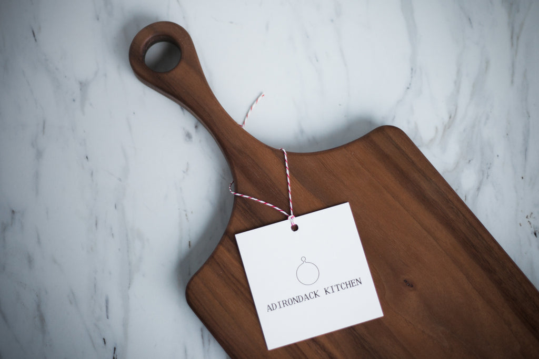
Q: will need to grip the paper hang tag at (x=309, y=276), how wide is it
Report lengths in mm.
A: 84 millimetres
